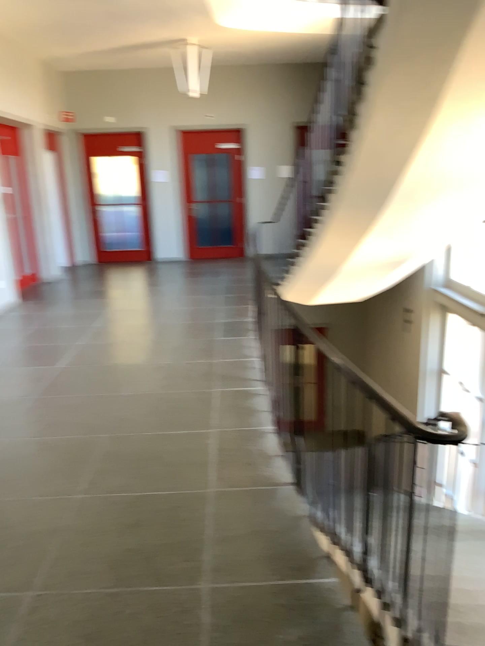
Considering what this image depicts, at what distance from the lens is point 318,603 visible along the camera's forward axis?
2.03 m

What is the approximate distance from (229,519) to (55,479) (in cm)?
102

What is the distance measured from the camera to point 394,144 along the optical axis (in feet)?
12.5

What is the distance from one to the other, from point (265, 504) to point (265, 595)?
597mm

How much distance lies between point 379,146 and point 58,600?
3.37 metres

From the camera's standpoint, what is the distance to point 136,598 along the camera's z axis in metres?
2.08

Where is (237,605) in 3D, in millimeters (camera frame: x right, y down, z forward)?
(-15, 1090, 2025)

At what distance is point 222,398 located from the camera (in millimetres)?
3918

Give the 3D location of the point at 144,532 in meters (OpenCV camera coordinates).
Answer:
(-0.45, 0.99, 2.46)

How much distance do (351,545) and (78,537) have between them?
205 cm

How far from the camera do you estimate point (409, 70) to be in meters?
3.13

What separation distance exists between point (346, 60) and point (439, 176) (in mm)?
1263

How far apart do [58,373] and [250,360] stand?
1.61m

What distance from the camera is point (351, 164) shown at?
4098 mm

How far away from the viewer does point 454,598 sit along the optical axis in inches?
100

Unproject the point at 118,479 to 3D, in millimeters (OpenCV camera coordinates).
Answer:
(-660, 880, 2896)

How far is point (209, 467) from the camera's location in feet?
9.87

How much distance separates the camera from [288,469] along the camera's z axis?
2.97 meters
